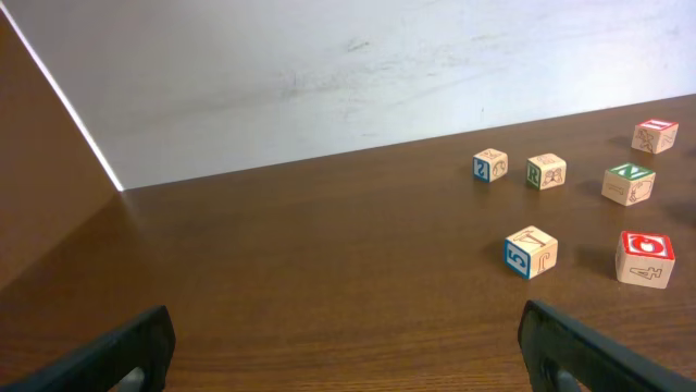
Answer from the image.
Operator: Should the robot move its gripper left or right to line up with the butterfly cube seen at [629, 179]?
A) left
B) right
Robot: B
Operator: On which side of the gripper does the pale wooden block seen at [646, 259] appear in the picture, right or left?
A) right
B) left
Robot: A
Operator: For reaching the butterfly cube seen at [629, 179], does the pale wooden block seen at [646, 259] go up or down in the picture?
A) up
B) down
Robot: A
